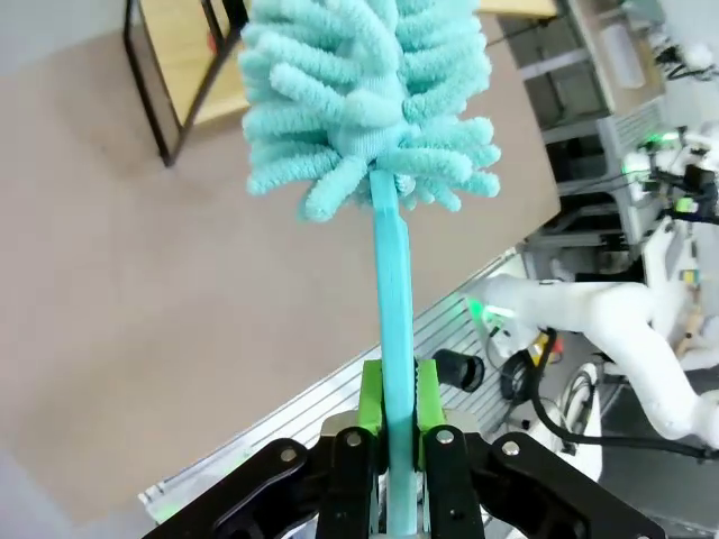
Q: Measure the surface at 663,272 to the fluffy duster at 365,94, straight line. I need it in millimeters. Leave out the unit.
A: 2220
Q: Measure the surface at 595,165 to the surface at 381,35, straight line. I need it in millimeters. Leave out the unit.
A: 2544
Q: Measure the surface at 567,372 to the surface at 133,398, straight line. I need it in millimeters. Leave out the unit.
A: 1115
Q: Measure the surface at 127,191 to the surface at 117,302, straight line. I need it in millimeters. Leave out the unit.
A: 142
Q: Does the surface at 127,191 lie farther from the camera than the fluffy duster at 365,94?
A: yes
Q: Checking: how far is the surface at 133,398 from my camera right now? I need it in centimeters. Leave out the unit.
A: 46.1
